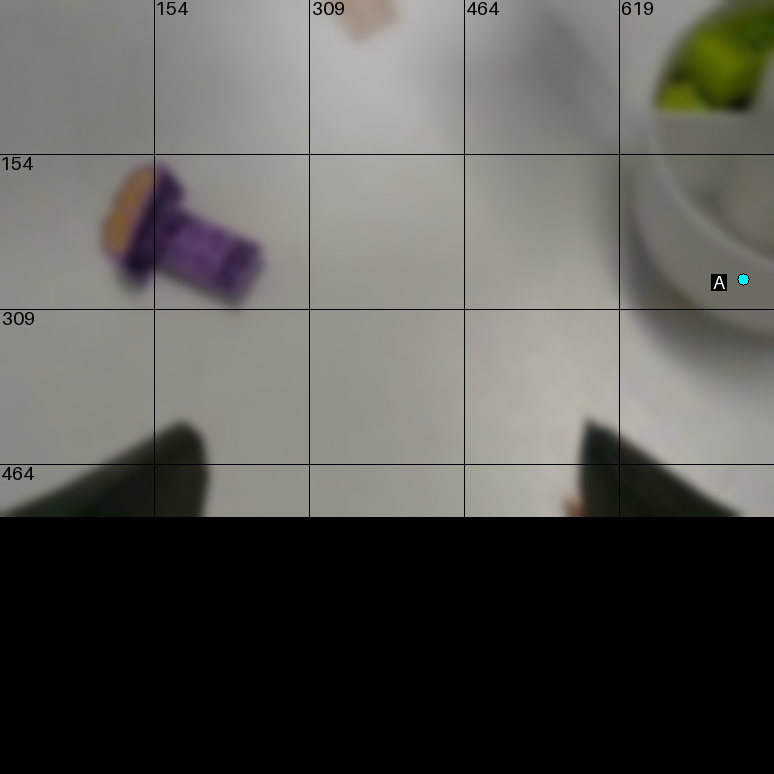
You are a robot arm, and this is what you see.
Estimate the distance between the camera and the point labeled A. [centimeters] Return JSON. {"value_cm": 34.8}
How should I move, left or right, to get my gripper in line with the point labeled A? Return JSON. {"value": "right"}
